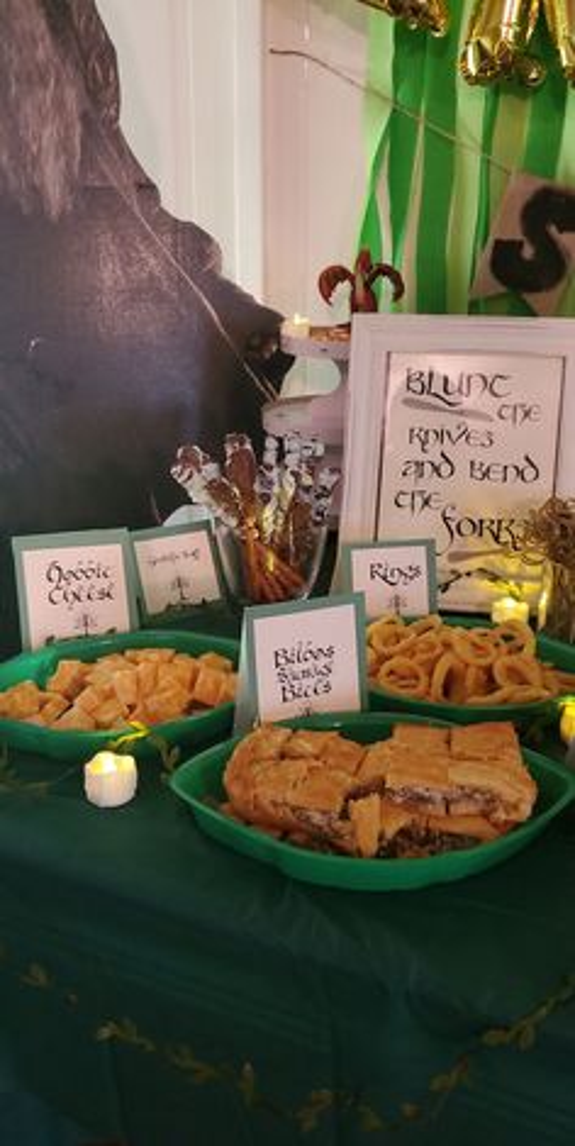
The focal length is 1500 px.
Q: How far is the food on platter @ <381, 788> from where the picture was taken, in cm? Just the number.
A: 101.8
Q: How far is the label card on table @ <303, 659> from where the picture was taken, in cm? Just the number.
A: 113.8
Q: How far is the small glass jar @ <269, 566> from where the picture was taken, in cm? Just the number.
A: 143.1
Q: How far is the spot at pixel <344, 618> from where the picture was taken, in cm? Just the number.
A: 114.4
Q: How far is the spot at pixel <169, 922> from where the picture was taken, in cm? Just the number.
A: 99.0
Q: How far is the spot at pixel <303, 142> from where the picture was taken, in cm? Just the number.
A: 171.3
